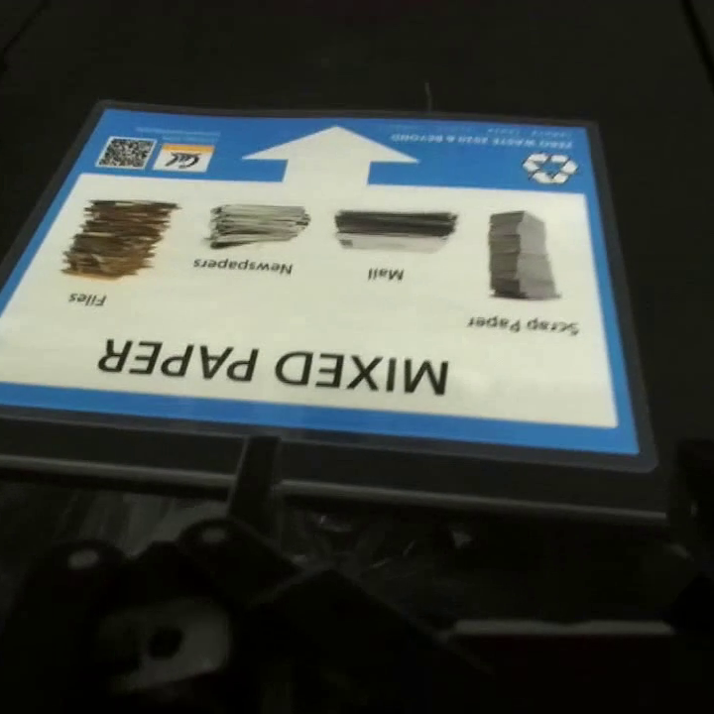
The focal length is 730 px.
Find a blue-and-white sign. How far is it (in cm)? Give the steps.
Position in the image: (312, 274)
Endpoints: (14, 261), (615, 292)
Span in the image = √((615 − 14)² + (292 − 261)²) = 602 px
Actual span ≈ 29.0 cm
Depth = focal length × actual span / span in the image = 730 × 29.0 / 602 = 35.2 cm
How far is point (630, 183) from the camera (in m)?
0.388
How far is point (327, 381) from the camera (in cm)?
30.7
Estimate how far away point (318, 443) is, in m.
0.288
